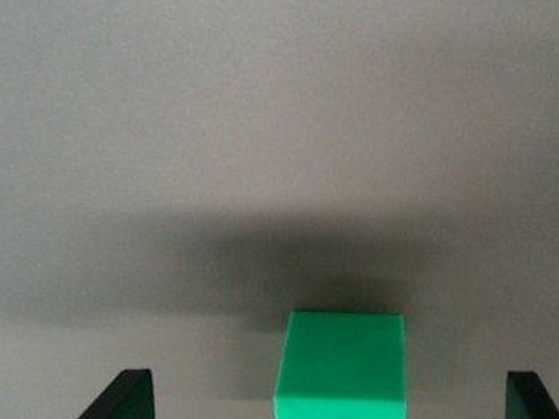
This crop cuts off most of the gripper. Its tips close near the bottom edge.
the green cube target offset from the gripper tips: Right: 0.003m, up: 0.013m, back: 0.009m.
